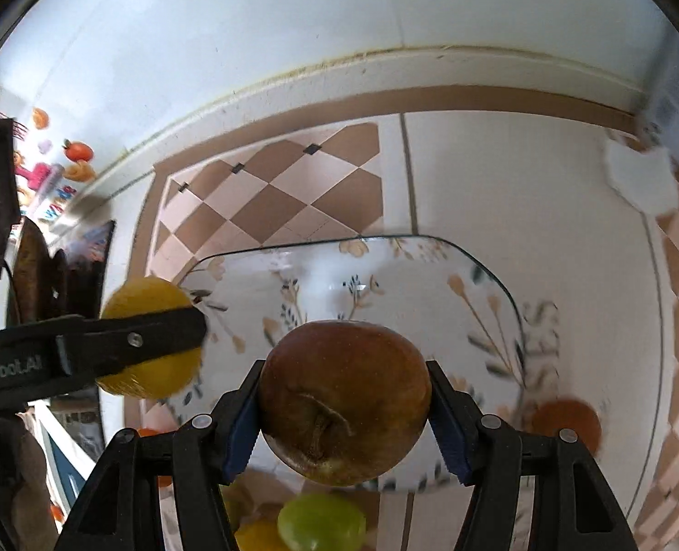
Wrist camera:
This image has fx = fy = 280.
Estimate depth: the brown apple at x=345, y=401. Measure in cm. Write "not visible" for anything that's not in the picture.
7.8
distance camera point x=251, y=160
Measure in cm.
26.5
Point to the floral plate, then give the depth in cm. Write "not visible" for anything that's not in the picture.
x=393, y=284, 18.1cm
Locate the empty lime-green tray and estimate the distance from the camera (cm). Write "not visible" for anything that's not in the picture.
not visible
